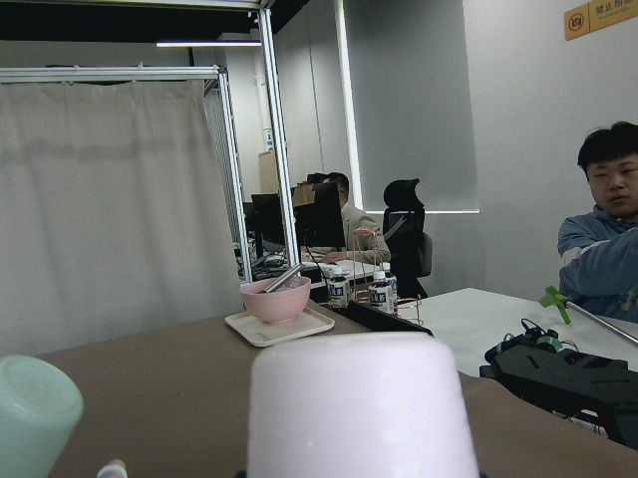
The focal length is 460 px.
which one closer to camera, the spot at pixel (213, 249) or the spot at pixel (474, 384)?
The spot at pixel (474, 384).

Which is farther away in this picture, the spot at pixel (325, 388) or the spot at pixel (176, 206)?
The spot at pixel (176, 206).

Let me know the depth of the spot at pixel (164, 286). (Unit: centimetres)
189 centimetres.

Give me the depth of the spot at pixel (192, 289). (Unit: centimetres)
194 centimetres.

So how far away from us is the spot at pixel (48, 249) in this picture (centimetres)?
172 centimetres.

